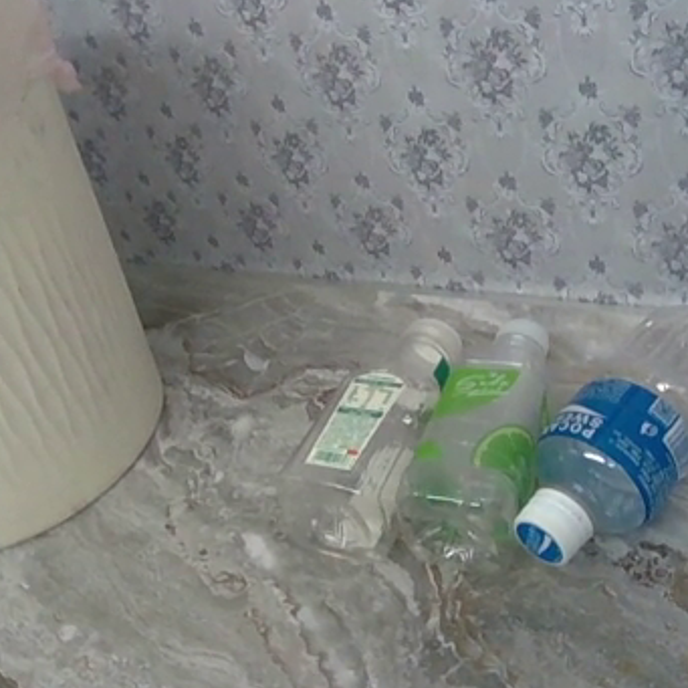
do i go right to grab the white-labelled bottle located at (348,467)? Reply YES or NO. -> YES
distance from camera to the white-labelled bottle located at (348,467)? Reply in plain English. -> The distance from the camera to the white-labelled bottle located at (348,467) is 15.5 inches.
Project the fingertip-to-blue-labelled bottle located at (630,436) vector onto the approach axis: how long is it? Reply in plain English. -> Projected onto the approach axis, the distance from the fingertips to the blue-labelled bottle located at (630,436) comes to 9.4 inches.
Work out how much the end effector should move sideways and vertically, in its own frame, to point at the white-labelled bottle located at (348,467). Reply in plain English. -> The alignment correction needed for the white-labelled bottle located at (348,467) in the tool frame is 1.0 inches to the right and 6.1 inches down.
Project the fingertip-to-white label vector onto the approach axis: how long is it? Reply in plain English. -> The white label lies ahead of the gripper tips, along the gripper axis, by 12.2 inches.
